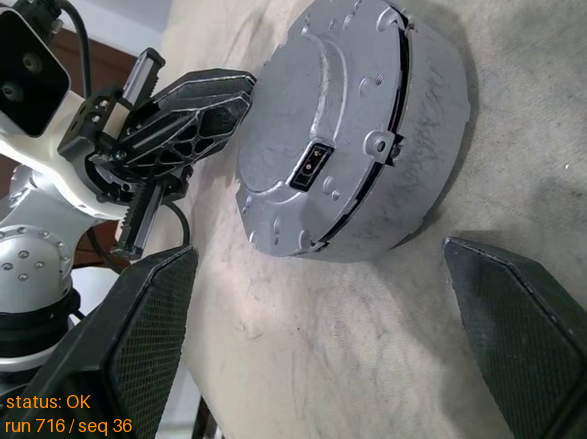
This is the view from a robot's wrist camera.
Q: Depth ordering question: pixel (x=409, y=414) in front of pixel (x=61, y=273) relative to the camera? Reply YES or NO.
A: YES
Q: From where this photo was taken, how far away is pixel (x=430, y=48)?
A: 3.7 inches
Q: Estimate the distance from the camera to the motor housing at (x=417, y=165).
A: 3.7 inches
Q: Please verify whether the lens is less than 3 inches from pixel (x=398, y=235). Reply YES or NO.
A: NO
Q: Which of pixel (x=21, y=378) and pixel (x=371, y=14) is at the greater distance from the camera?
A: pixel (x=21, y=378)
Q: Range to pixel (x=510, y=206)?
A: 3.5 inches
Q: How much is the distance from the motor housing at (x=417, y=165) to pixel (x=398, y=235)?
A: 0.9 inches
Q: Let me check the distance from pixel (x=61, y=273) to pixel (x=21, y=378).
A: 3.0 inches
